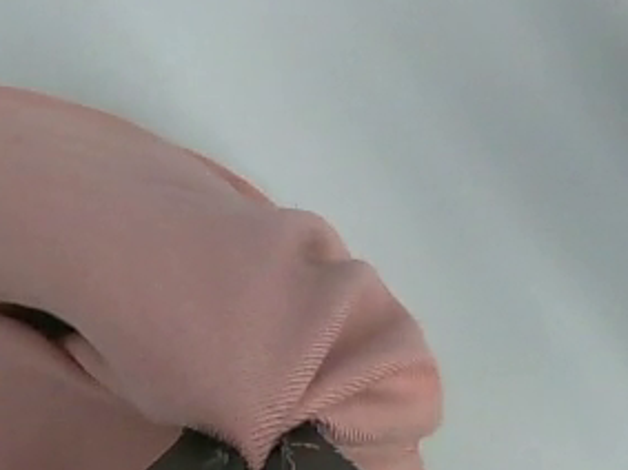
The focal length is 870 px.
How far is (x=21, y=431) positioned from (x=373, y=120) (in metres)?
0.200

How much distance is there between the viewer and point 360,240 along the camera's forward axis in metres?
0.365

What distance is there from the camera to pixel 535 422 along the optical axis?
1.188 feet

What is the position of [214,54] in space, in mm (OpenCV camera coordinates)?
(-43, -76, 371)

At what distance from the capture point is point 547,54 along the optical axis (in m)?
0.393

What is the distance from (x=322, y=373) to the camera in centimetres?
12.4

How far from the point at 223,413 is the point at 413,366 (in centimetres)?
3.4

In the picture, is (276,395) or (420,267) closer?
(276,395)

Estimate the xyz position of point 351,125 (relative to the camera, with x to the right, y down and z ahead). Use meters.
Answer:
(0.016, -0.046, 0.374)

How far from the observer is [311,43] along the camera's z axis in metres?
0.378

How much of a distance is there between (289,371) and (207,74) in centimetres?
26.7

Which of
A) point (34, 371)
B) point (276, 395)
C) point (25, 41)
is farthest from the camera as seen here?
point (25, 41)

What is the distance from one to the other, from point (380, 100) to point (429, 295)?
0.282 ft

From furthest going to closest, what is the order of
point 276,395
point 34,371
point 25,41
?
point 25,41 → point 34,371 → point 276,395

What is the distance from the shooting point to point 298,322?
0.422 feet

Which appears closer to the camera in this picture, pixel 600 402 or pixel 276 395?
pixel 276 395

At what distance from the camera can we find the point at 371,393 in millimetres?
127

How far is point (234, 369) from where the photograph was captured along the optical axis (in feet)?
0.404

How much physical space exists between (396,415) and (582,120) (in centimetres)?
29.3

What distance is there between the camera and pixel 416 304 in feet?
1.192

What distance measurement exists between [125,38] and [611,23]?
21.6 cm

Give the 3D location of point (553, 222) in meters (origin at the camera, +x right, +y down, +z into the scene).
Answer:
(0.103, -0.005, 0.379)

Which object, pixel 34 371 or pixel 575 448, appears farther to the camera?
pixel 575 448
